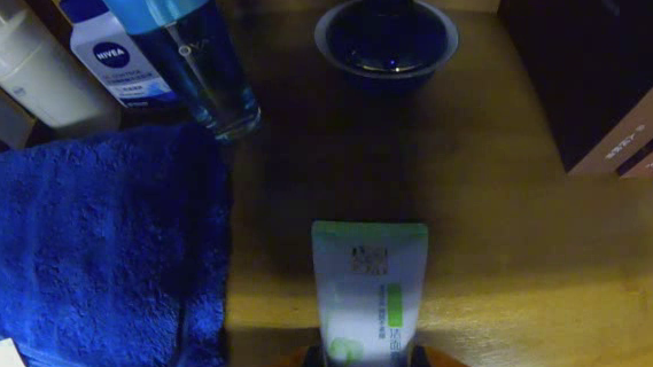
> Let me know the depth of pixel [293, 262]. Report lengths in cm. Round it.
18 centimetres
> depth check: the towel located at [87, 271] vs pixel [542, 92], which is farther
Pixel [542, 92]
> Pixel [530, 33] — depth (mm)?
205 millimetres
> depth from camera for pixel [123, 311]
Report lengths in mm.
121 millimetres
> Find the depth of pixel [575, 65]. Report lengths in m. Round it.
0.16 metres
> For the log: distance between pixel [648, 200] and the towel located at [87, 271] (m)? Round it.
0.30 metres
